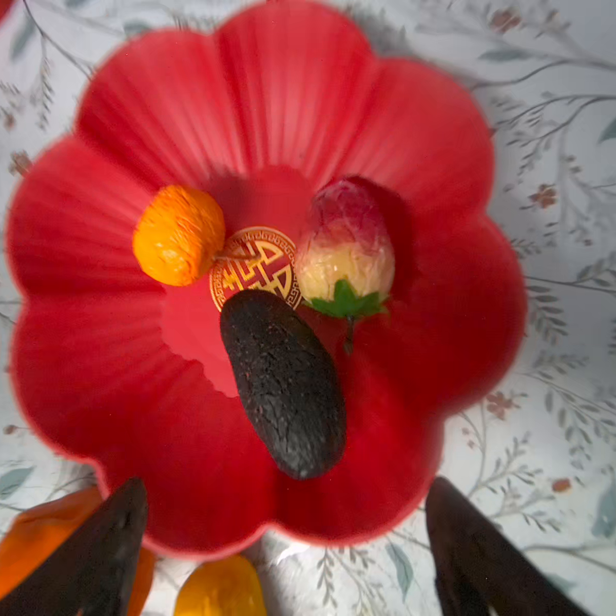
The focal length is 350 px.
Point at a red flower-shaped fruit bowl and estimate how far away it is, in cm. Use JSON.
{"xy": [259, 110], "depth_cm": 20.3}
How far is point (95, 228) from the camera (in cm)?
20.6
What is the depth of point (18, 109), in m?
0.252
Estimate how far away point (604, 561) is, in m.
0.176
